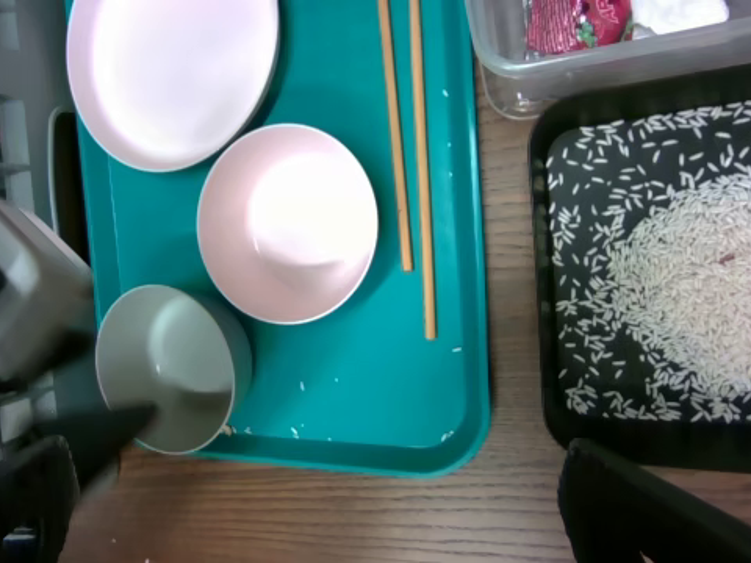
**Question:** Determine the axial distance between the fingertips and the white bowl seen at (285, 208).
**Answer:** About 10.4 in.

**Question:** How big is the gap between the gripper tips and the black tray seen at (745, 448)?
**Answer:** About 11.2 in.

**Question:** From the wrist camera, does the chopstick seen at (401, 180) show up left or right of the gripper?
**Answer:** Right.

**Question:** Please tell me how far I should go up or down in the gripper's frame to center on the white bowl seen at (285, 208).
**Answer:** Down 1.1 in.

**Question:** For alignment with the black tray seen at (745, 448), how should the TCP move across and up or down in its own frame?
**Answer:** Right 8.8 in, down 4.6 in.

